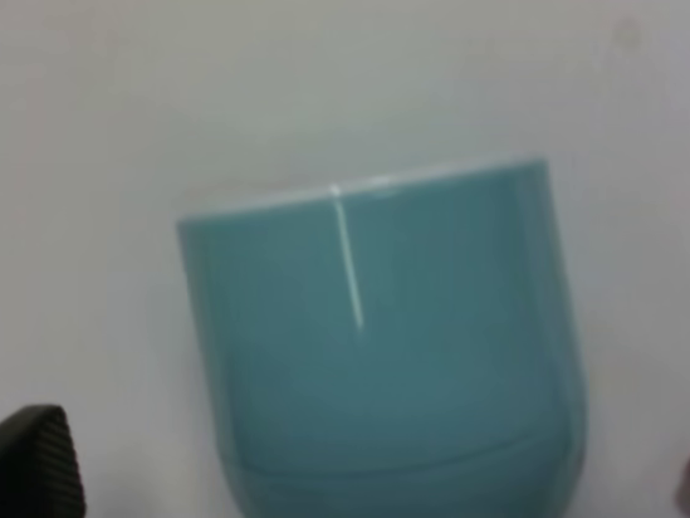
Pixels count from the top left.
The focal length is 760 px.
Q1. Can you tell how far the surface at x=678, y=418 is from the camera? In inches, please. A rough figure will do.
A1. 8 inches

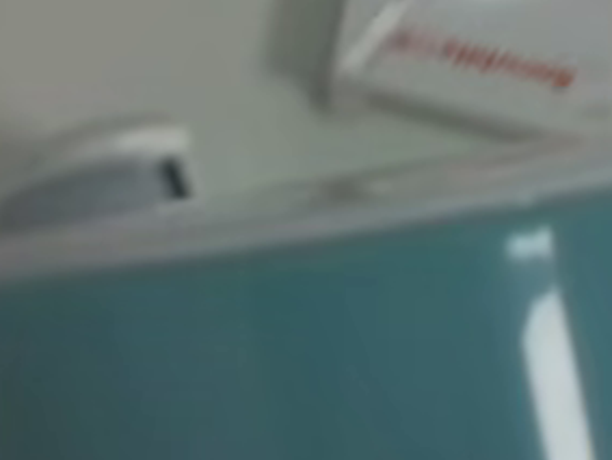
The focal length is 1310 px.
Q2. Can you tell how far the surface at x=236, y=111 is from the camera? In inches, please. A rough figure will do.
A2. 15 inches

